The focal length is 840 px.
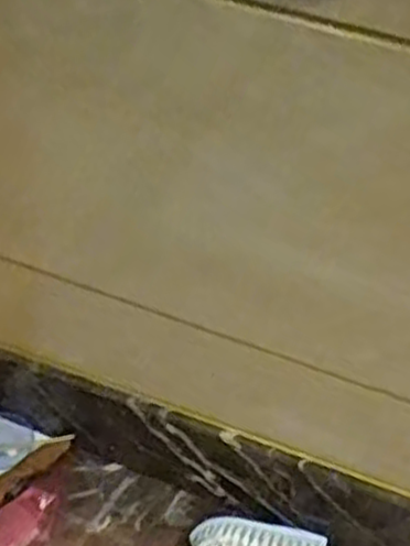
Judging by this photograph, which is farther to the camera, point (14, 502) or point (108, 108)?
point (14, 502)

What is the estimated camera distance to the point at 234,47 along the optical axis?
63.0 cm

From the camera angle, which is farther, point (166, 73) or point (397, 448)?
point (397, 448)

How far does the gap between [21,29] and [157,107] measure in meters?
0.12

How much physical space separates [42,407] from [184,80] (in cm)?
41.9

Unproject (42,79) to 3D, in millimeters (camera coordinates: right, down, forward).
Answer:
(-135, -160, 712)

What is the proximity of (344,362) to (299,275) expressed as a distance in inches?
3.47

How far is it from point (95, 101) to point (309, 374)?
30.5 cm

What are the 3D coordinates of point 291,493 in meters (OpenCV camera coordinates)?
(0.087, 0.223, 0.838)

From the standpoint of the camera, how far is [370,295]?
2.362ft

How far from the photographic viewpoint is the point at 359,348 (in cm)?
73.6

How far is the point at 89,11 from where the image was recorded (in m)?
0.65

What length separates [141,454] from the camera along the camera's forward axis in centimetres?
88.4

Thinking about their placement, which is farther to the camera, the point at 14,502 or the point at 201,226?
the point at 14,502

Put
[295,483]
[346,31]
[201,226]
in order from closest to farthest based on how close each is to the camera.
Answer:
1. [346,31]
2. [201,226]
3. [295,483]

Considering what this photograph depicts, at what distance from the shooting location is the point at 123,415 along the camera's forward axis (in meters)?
0.87

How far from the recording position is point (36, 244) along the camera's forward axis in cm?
80.7

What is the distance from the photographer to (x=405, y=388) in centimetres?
73.1

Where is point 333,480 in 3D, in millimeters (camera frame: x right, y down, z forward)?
(125, 203, 811)

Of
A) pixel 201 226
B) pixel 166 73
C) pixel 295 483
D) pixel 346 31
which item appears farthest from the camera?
pixel 295 483

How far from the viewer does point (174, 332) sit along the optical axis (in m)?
0.80

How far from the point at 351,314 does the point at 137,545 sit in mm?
331

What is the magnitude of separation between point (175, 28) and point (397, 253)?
0.25m
